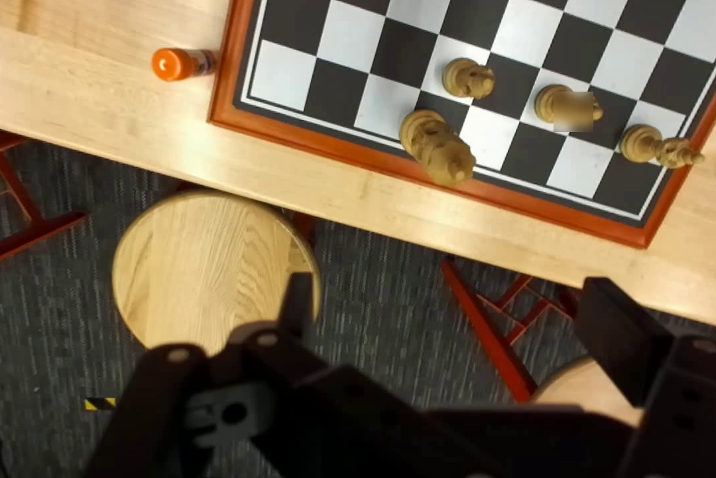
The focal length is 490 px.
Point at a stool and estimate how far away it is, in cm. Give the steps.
Location: (213, 265)
Opposite edges: (112, 293), (309, 247)
Span in the image = √((309 - 112)² + (293 - 247)²) = 202 px
Actual span ≈ 32.6 cm
Distance from the camera = focal length · actual span / span in the image = 490 · 32.6 / 202 = 79.1 cm
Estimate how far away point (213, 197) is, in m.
0.725
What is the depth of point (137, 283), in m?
0.771
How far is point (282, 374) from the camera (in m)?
0.100
